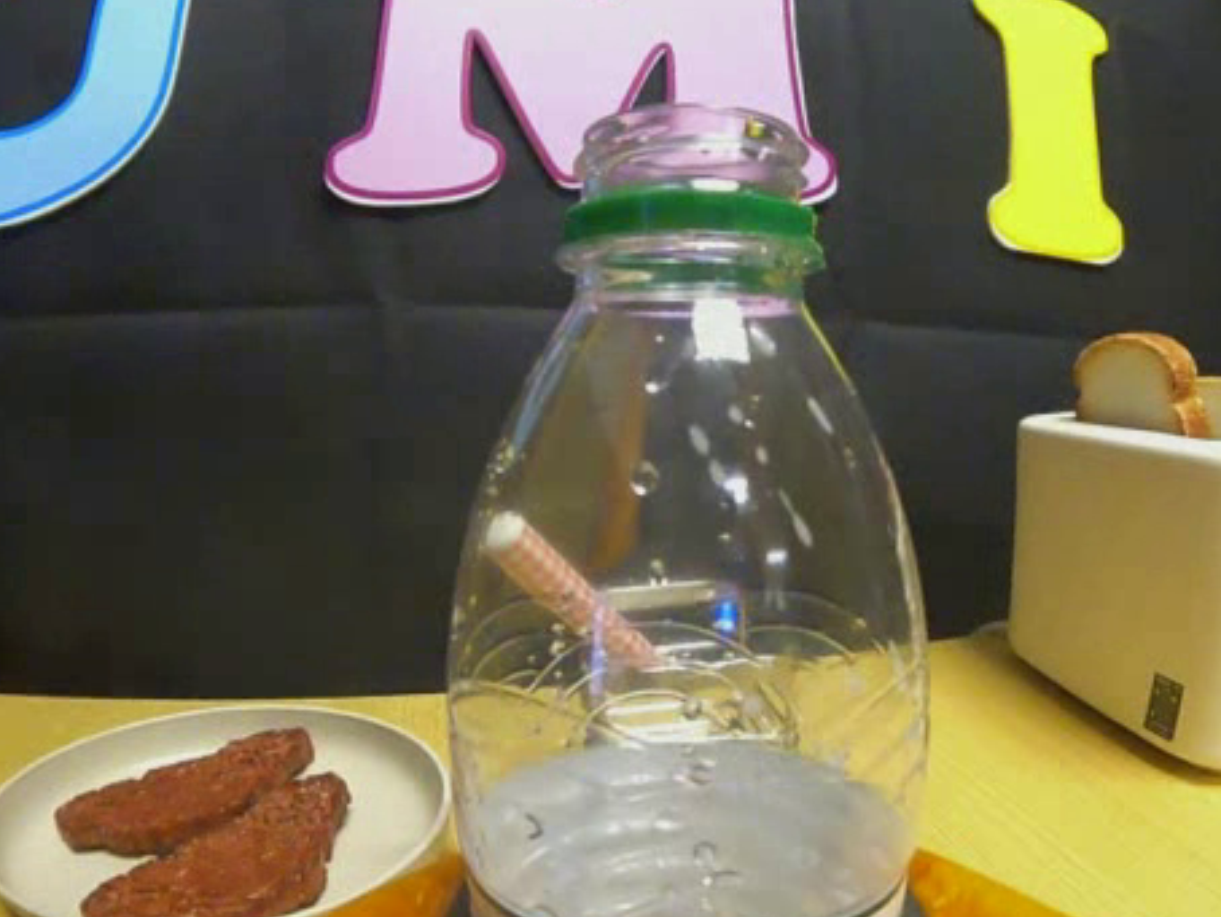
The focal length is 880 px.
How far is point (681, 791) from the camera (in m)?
0.092
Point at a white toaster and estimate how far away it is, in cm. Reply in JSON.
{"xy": [1203, 549], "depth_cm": 32.2}
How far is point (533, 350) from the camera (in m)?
0.527
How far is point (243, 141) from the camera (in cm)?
45.4
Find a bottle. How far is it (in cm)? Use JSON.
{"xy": [689, 590], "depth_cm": 9.4}
